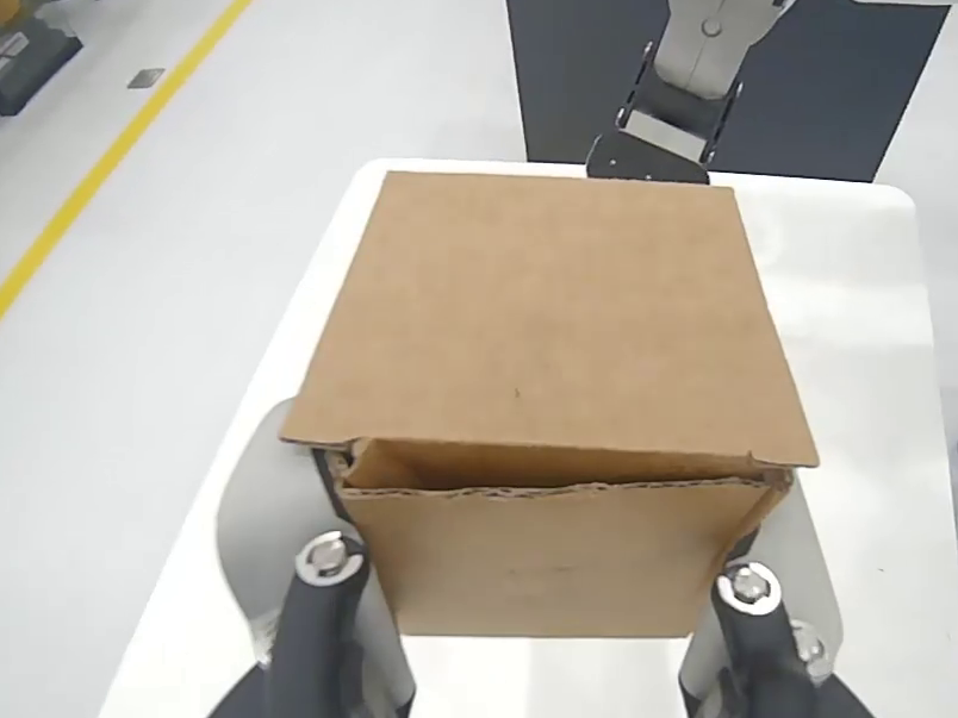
(1) how wide is the carton seen at [537, 366], more than 17 centimeters? True or false?
Solution: false
